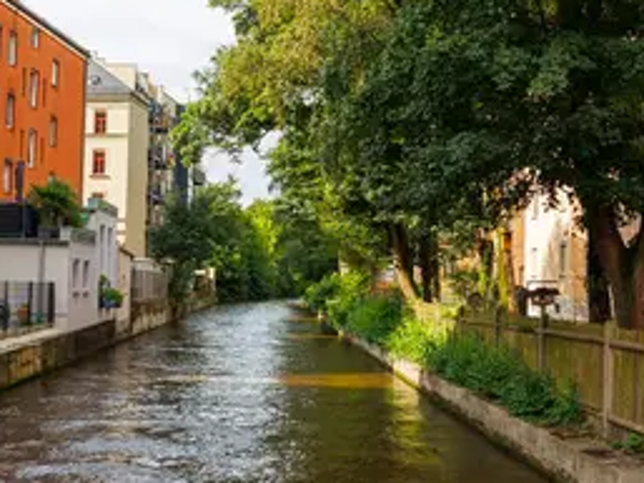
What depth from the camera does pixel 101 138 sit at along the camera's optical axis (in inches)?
2590

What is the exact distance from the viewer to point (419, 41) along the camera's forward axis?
42.7 feet

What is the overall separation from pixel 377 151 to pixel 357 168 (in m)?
4.23

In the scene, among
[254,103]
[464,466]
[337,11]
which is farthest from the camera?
[254,103]

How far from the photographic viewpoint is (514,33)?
12.0 m

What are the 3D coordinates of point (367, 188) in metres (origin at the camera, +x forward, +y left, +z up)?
(20.62, -0.90, 1.06)

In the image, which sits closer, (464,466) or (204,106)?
(464,466)

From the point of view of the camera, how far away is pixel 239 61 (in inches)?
859

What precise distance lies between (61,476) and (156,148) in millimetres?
69288

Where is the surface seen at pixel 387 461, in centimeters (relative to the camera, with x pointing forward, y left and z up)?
(1264, -79, -271)

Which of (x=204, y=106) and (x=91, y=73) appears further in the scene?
(x=91, y=73)

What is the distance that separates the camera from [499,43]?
38.5ft

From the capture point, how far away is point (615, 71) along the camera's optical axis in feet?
37.8

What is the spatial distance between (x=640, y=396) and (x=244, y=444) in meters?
5.43

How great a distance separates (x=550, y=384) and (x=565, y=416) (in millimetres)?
850

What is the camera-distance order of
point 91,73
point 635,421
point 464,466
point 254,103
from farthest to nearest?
point 91,73, point 254,103, point 464,466, point 635,421

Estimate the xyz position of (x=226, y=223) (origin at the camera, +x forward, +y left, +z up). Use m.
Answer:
(71.39, 6.70, 1.24)

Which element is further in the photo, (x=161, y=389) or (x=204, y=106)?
(x=204, y=106)

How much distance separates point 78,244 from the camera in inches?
1167

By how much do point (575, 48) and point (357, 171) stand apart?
31.1 feet

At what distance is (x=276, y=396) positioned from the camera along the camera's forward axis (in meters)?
19.6

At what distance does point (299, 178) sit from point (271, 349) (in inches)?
224

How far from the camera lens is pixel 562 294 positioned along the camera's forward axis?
3652 centimetres
